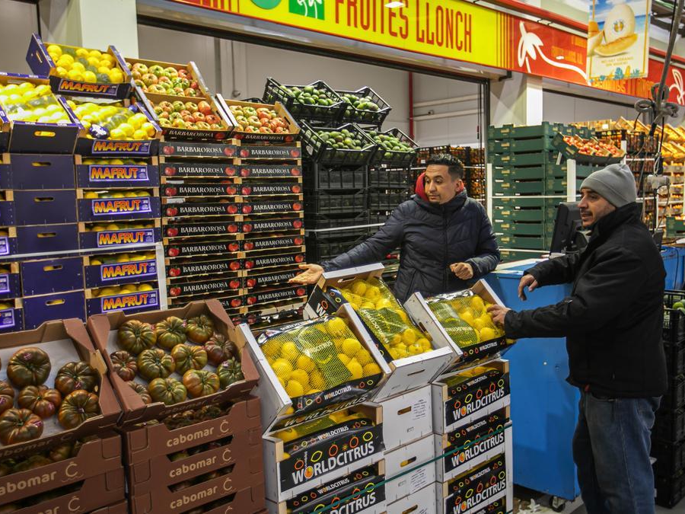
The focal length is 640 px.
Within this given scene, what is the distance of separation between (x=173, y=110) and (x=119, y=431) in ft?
11.4

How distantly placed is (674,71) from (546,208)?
26.6 ft

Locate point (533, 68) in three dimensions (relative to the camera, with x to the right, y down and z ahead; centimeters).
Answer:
(301, -297, 1006)

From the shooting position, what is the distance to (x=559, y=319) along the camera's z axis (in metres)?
2.80

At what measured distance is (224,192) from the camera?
506cm

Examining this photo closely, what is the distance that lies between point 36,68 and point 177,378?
336cm

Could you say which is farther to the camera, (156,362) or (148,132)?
(148,132)

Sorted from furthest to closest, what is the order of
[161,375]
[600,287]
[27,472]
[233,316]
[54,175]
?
[233,316] → [54,175] → [600,287] → [161,375] → [27,472]

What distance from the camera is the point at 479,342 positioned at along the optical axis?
2951mm

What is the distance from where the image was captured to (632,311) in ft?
9.17

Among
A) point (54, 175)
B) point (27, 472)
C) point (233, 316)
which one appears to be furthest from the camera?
point (233, 316)

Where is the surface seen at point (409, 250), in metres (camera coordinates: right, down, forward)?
(0.42, -0.04, 4.01)

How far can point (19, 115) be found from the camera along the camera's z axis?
3904mm

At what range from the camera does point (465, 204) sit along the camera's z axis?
3.93m

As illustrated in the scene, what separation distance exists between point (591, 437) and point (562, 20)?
9002 millimetres

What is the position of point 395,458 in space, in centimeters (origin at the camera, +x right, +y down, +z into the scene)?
(22, 84, 269)

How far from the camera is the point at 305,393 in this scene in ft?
7.61

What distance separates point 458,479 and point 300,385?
1.11 metres

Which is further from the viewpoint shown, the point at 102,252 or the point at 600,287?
the point at 102,252

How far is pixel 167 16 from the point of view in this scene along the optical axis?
598 cm

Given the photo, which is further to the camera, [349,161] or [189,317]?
[349,161]

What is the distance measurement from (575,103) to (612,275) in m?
16.5

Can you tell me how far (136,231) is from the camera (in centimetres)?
437
